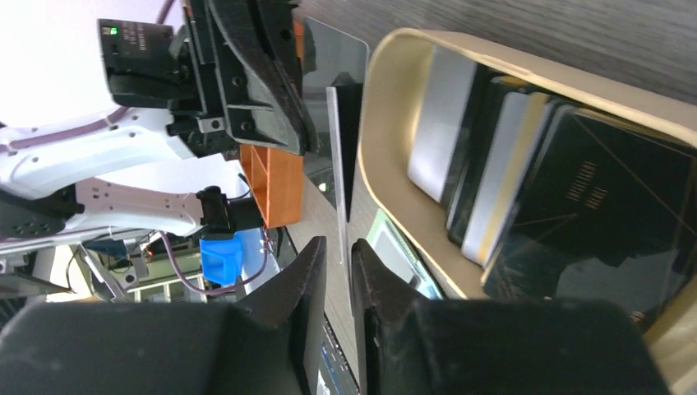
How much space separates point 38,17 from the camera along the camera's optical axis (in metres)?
0.600

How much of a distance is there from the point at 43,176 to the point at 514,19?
438 mm

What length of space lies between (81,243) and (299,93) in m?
0.932

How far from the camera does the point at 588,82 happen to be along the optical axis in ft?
0.378

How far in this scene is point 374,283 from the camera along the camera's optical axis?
9.3cm

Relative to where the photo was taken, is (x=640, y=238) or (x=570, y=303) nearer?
(x=570, y=303)

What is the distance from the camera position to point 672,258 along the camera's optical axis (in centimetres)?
10.8

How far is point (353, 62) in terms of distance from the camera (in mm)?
310

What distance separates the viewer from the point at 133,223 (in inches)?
20.54

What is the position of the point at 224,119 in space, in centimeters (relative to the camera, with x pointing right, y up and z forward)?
(-8.2, 5.6, 24.4)

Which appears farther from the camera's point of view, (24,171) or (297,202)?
(297,202)

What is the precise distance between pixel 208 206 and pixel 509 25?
1.849 ft

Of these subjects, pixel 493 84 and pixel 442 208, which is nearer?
pixel 493 84

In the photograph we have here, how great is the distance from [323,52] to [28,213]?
0.364 metres

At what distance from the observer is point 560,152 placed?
0.120 m

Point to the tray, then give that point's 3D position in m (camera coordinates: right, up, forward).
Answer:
[386,123], at (0.027, 0.051, 0.231)

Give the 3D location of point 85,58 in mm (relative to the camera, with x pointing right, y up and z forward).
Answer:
(-489, 271, 663)

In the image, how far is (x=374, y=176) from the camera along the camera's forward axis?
0.234 meters
